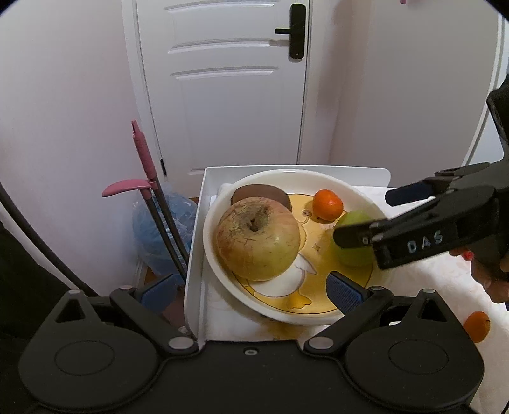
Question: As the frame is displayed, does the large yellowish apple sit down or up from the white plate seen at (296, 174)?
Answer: down

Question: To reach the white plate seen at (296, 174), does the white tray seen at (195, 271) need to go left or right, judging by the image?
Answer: right

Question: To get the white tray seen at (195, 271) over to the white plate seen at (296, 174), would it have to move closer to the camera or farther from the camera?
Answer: farther

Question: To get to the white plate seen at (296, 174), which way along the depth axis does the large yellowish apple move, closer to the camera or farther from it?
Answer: farther

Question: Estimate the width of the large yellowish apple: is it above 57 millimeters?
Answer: yep

